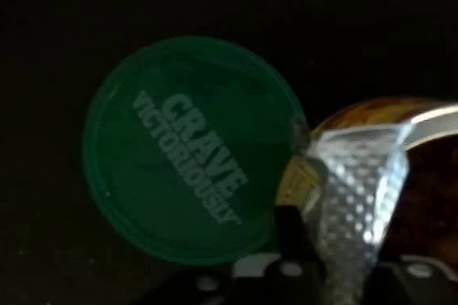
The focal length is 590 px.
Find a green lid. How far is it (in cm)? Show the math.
Position in the image: (195, 112)
Endpoints: (157, 255), (216, 39)
Size in the image = √((216 − 157)² + (255 − 39)²) = 224 px
True size ≈ 8.6 cm
Distance from the camera = focal length × true size ÷ size in the image = 590 × 8.6 ÷ 224 = 22.7 cm
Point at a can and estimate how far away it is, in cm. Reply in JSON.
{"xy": [441, 120], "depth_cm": 15.3}
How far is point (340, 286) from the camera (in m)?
0.14
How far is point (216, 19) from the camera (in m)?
0.22
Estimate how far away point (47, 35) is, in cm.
23.0
